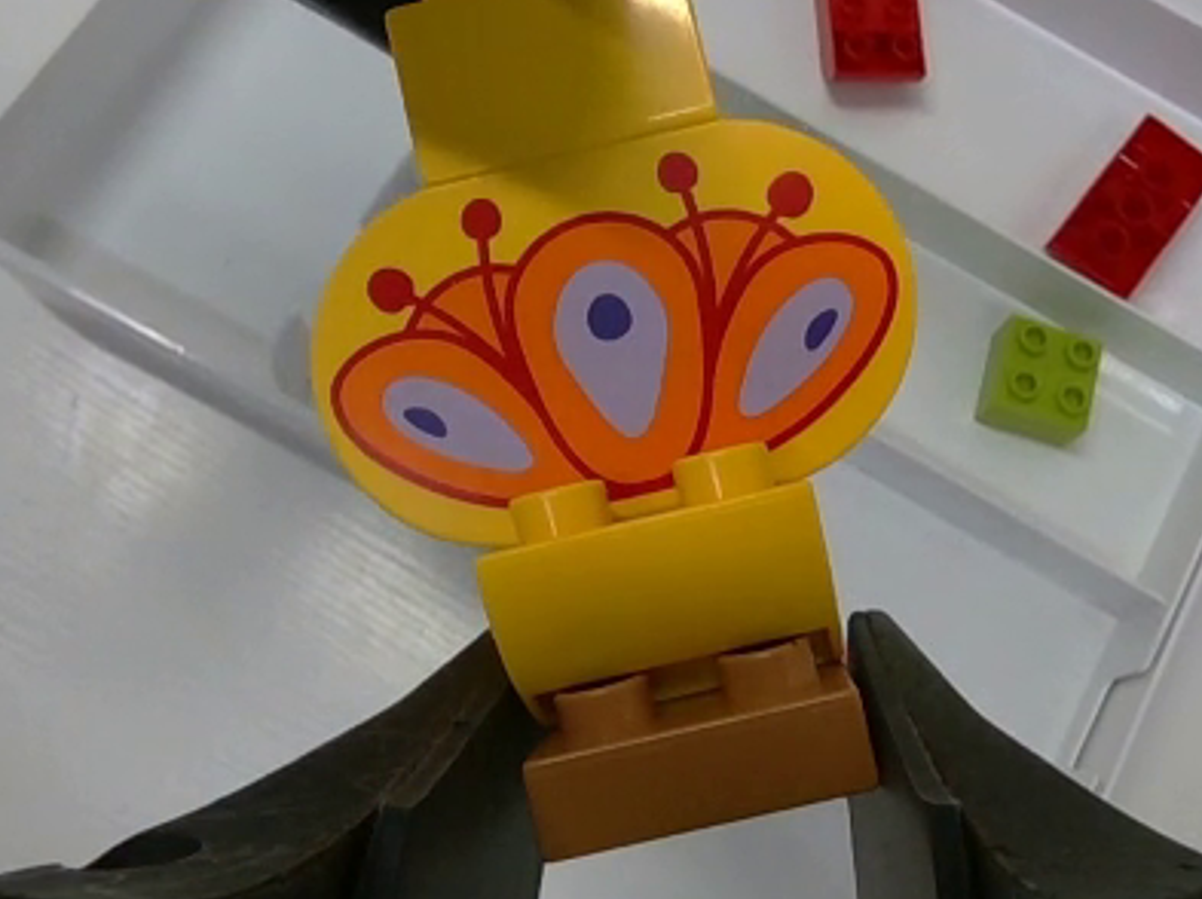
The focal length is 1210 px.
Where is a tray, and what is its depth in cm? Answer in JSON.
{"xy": [194, 157], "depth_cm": 38.2}
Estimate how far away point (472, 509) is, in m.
0.124
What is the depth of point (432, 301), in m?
0.124
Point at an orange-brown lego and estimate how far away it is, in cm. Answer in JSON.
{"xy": [637, 765], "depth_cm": 11.3}
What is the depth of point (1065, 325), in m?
0.405
